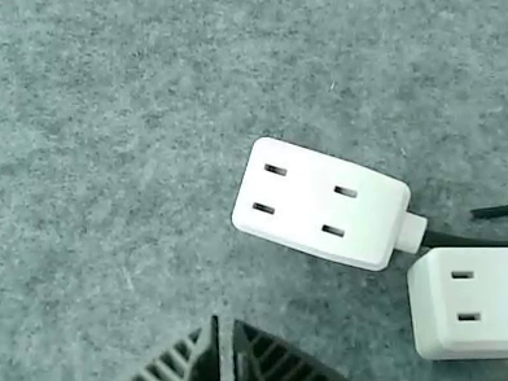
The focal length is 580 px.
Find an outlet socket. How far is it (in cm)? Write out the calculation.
Position in the image: (319, 204)
Edges: (241, 180), (423, 237)
Apparent span = sqrt((423 - 241)^2 + (237 - 180)^2) = 191 px
Actual span ≈ 5.7 cm
Depth = focal length * actual span / apparent span = 580 * 5.7 / 191 = 17.3 cm
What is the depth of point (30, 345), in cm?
17.9
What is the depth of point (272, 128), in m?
0.211
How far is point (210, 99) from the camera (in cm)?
21.6
